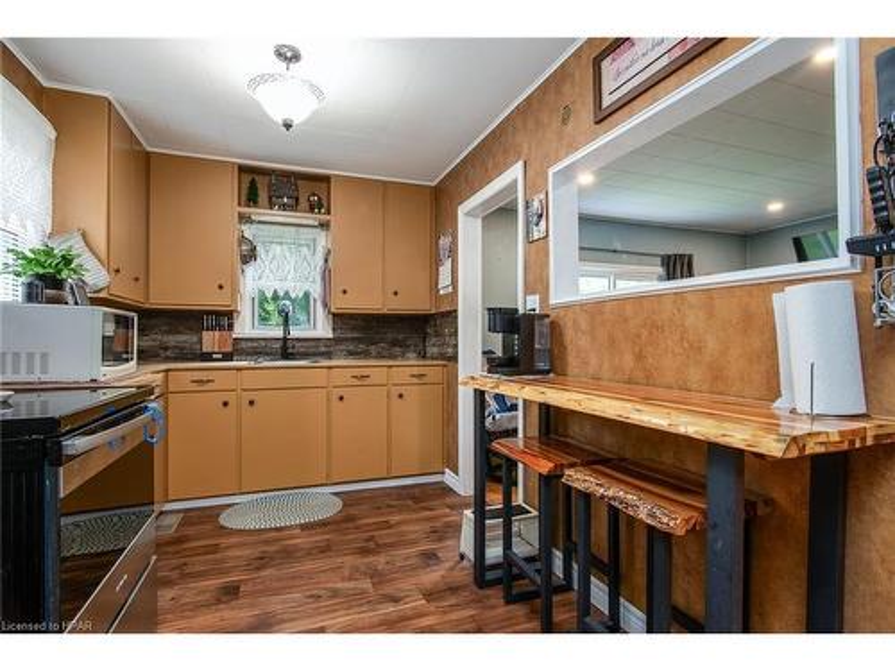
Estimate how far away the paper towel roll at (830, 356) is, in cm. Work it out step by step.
Edges: (817, 282), (832, 416)
Physical size ≈ 30.1 cm
Size in pixels = √((832 - 817)² + (416 - 282)²) = 135 px
Focal length ≈ 450 px
Depth = focal length · physical size / size in pixels = 450 · 30.1 / 135 = 100.3 cm
